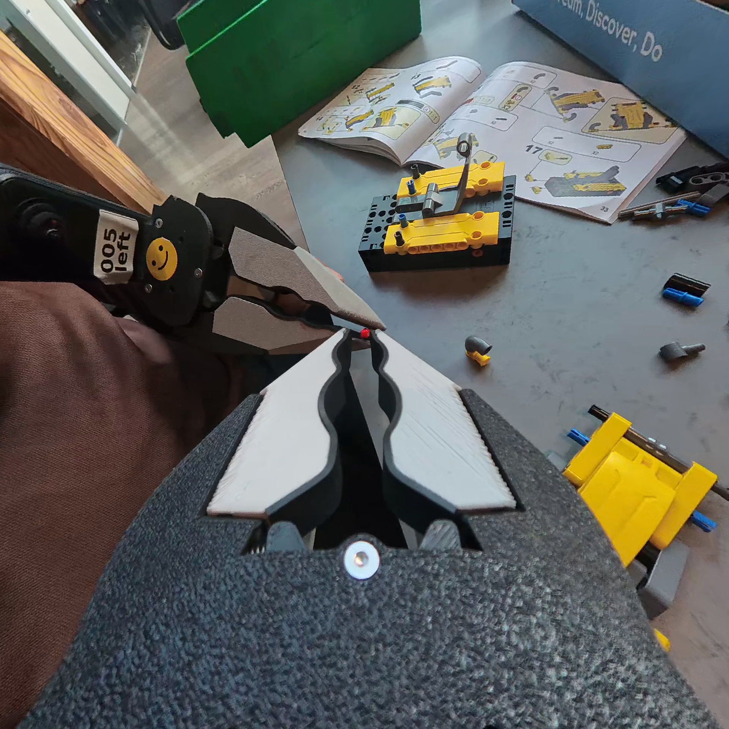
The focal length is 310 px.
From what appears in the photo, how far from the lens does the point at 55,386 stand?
17.7cm

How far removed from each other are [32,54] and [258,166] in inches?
118.48

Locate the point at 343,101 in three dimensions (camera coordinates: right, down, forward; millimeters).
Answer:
(-26, -324, 377)

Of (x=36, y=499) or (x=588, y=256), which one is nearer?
(x=36, y=499)

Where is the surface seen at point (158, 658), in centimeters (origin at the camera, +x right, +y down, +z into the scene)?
(-2.8, 4.0, 4.1)

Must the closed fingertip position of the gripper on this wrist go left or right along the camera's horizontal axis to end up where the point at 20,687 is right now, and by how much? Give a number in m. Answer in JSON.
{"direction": "left", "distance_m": 0.153}

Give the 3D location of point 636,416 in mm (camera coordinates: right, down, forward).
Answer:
(134, 25, 150)

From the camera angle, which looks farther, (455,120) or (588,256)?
(455,120)

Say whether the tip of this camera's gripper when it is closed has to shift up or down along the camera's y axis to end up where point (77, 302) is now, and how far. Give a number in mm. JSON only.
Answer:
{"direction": "up", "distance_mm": 30}

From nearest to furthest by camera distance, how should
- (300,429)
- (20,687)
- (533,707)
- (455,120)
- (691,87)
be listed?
1. (533,707)
2. (300,429)
3. (20,687)
4. (691,87)
5. (455,120)

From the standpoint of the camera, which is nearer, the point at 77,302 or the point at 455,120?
the point at 77,302

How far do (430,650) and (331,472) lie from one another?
3.7 centimetres

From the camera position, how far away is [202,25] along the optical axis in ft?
1.43

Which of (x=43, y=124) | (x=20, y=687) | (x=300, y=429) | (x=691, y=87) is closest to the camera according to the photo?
(x=300, y=429)

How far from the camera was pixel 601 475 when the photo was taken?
0.13 m

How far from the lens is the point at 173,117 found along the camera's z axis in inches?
107.92

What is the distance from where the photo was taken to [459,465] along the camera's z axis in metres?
0.07

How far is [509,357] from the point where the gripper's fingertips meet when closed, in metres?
0.09

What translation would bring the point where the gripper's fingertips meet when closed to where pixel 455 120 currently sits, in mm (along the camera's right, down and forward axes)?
(82, -203, 120)

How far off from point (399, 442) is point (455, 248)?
0.519ft

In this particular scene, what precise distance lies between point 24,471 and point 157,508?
0.16 m

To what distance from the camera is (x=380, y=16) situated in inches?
14.02

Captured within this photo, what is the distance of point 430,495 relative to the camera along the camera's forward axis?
6.6 cm

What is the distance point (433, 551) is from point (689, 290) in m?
0.20

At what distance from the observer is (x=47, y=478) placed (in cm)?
16.1

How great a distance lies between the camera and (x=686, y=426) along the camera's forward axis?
142 mm

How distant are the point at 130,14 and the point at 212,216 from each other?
6.63 m
